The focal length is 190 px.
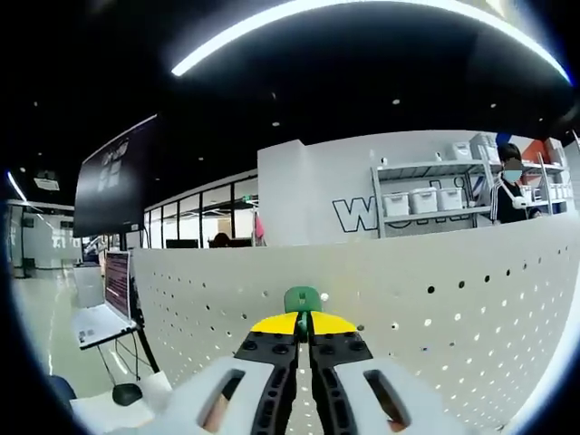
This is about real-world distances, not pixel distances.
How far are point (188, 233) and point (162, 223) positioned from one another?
1212 millimetres

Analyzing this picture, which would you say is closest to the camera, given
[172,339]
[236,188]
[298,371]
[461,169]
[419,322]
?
[419,322]

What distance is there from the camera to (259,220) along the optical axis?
2.767 metres

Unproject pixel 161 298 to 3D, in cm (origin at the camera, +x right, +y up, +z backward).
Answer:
(-20.7, -11.3, -21.4)

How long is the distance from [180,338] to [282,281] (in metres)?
0.206

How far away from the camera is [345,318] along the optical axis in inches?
4.95

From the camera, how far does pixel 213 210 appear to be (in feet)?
12.586

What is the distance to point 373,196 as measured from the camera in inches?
96.12

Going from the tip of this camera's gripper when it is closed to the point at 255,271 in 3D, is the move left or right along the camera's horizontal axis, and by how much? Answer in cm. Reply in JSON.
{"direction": "left", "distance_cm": 4.9}

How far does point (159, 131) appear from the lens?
2.129 metres

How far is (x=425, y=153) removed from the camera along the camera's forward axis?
2143 mm

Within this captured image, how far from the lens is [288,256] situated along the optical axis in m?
0.144

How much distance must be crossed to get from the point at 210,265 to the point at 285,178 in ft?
8.747

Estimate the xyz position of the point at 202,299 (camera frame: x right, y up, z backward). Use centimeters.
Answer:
(-10.7, -8.4, -17.8)

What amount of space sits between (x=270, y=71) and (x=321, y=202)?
6.129ft

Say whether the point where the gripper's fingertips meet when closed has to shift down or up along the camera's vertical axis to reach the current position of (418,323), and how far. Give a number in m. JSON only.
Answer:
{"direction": "down", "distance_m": 0.018}

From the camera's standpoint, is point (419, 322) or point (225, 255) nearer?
point (419, 322)

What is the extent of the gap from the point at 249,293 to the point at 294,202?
2530mm

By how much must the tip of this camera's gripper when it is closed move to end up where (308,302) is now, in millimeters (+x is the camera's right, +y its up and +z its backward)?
(-6, 4, 11)

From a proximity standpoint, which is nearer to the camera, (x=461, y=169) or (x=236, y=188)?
(x=461, y=169)

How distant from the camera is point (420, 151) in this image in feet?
7.121

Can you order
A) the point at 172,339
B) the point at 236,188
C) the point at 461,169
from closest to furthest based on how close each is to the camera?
the point at 172,339, the point at 461,169, the point at 236,188

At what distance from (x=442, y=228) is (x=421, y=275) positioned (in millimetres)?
2676

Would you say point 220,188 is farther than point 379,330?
Yes

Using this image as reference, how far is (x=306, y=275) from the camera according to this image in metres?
0.138

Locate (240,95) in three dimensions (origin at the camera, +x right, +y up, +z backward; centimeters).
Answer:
(-75.4, 159.8, -194.2)

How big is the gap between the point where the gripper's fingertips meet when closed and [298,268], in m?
0.028
